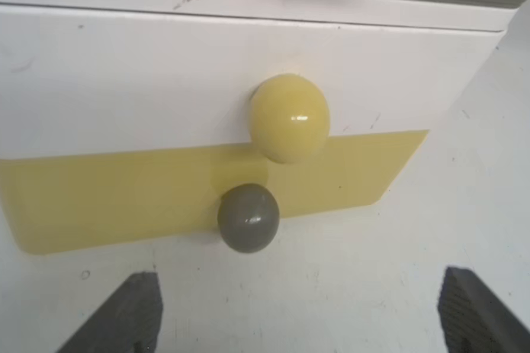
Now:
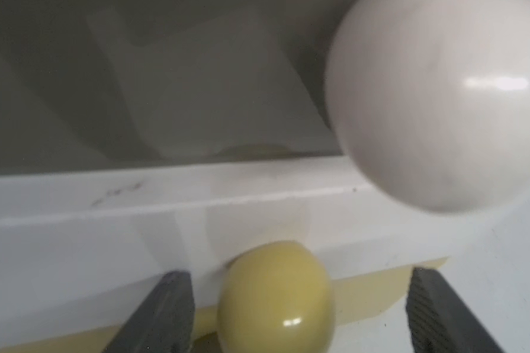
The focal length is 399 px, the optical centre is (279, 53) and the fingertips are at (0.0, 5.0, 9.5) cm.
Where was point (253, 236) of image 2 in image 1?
[271, 63]
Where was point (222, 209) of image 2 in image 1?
[251, 30]
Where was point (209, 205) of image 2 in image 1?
[243, 24]
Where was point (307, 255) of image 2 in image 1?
[309, 82]
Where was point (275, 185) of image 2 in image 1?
[285, 12]
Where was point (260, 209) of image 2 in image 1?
[276, 35]
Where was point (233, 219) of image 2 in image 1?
[258, 41]
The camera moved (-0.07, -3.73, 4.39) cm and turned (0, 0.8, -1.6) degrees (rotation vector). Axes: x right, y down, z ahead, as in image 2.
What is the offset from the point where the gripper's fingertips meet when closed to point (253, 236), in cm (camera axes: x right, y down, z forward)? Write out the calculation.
Match in image 1: (271, 63)
Lens distortion: small
Without the rotation = (271, 63) rotated by (0, -0.8, 1.6) degrees = (265, 63)
Disparity in y = 63 - 236 = -173 px
Pixels from centre = 63 - 53 = 10 px
Depth = (focal length × move down - pixels from centre × move ahead) / disparity = (399 × (-3.73) - 10 × 4.39) / (-173) = (-1488.27 - 43.9) / (-173) = -1532.17 / (-173) = 8.9 cm
Right of the camera ≈ -0.6 cm
Down from the camera ≈ 3.8 cm
Offset = (right, down, depth) - fingertips = (-0.6, 3.8, 8.9) - (0.0, 5.0, 9.5) = (-0.6, -1.2, -0.6) cm
If I closed now, would that point be between the fingertips? maybe
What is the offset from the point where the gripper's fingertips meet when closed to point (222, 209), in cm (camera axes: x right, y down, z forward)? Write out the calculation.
Match in image 1: (251, 30)
Lens distortion: small
Without the rotation = (251, 30) rotated by (0, -0.8, 1.6) degrees = (246, 29)
Disparity in y = 29 - 209 = -180 px
Pixels from centre = 29 - 53 = -24 px
Depth = (focal length × move down - pixels from centre × move ahead) / disparity = (399 × (-3.73) - (-24) × 4.39) / (-180) = (-1488.27 - (-105.36)) / (-180) = -1382.91 / (-180) = 7.7 cm
Right of the camera ≈ -1.1 cm
Down from the camera ≈ 2.8 cm
Offset = (right, down, depth) - fingertips = (-1.1, 2.8, 7.7) - (0.0, 5.0, 9.5) = (-1.1, -2.2, -1.8) cm
If I closed now, would that point be between the fingertips? no
